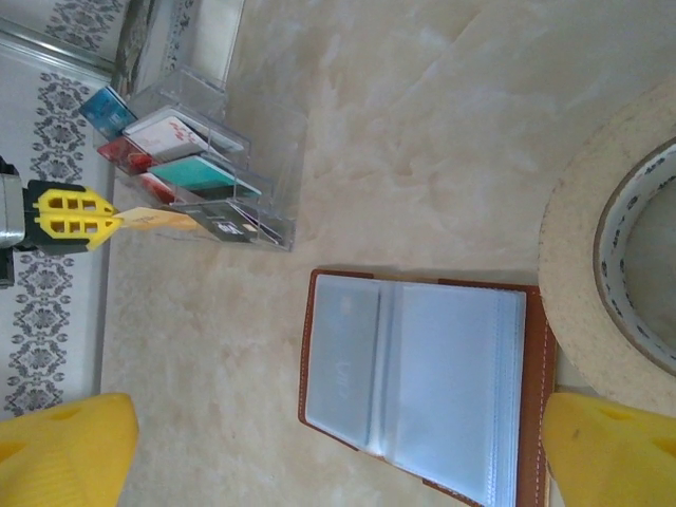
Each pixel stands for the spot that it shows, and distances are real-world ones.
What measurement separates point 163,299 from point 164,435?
147 mm

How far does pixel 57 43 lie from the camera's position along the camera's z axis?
25.74 inches

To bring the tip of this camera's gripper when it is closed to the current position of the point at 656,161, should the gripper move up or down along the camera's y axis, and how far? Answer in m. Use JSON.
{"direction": "up", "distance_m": 0.066}

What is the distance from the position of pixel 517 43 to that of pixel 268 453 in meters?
0.305

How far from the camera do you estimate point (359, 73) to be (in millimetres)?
276

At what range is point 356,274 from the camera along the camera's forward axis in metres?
0.259

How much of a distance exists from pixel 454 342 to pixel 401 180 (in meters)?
0.099

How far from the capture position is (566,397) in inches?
3.37

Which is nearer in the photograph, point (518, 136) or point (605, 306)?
point (605, 306)

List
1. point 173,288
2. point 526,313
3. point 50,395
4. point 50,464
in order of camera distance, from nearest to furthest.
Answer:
point 50,464 → point 526,313 → point 173,288 → point 50,395

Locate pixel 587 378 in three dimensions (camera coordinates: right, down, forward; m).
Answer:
(0.081, 0.039, 0.133)

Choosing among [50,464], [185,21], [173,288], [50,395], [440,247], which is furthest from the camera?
[50,395]

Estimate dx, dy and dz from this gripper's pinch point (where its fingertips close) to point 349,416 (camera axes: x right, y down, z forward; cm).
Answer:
(0.6, 5.7, 14.7)

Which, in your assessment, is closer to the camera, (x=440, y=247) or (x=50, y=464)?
(x=50, y=464)

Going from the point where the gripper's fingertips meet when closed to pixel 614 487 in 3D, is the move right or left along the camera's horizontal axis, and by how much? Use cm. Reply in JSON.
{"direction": "right", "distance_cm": 4.7}

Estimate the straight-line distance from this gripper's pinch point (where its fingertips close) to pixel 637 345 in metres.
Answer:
0.096

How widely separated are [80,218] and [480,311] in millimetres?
311

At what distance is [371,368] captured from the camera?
0.231 meters

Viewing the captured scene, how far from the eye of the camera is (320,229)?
28.9 centimetres

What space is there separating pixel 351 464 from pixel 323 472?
0.086 ft

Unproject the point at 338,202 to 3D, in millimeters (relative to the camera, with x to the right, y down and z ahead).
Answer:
(0, -37, 279)

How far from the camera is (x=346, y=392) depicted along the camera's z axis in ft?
0.797

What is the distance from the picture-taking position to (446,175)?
0.221 meters

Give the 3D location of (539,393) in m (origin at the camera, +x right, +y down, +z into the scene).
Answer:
(0.083, 0.056, 0.170)

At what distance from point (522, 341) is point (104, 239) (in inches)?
12.92

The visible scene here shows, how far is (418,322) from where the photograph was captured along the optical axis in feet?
0.692
